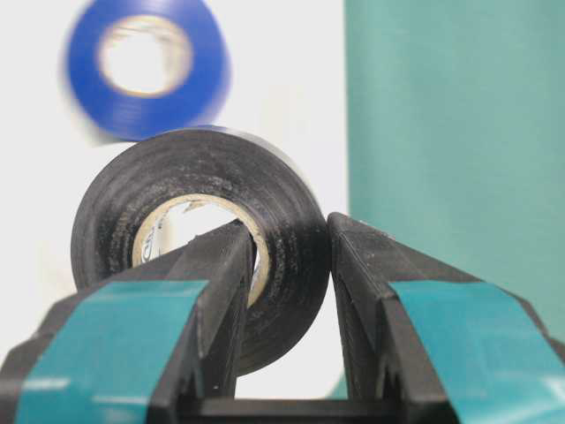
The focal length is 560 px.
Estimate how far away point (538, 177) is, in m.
0.24
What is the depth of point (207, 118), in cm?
24.0
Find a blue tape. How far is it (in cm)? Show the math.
Location: (128, 117)
Edge pixels: (67, 70), (229, 70)
Size in pixels = 229 − 67 = 162 px
Physical size ≈ 7.0 cm
Distance from the camera = focal length × physical size / size in pixels = 560 × 7.0 / 162 = 24.2 cm
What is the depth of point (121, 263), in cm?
14.3
